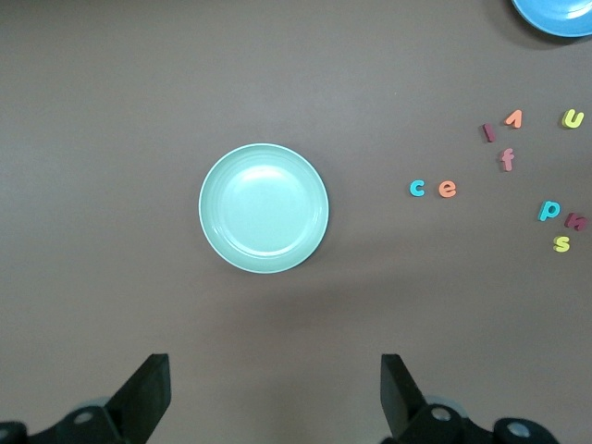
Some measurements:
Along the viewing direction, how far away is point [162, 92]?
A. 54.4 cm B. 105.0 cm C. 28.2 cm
A. 54.4 cm
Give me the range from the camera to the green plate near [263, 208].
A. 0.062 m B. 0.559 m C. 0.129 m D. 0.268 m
B. 0.559 m
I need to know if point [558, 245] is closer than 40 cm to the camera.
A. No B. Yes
A. No
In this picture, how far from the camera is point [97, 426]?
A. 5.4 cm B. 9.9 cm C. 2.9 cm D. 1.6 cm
B. 9.9 cm
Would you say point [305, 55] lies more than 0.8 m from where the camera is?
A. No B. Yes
A. No
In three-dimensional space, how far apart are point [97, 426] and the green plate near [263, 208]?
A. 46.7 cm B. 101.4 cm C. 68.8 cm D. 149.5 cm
A. 46.7 cm
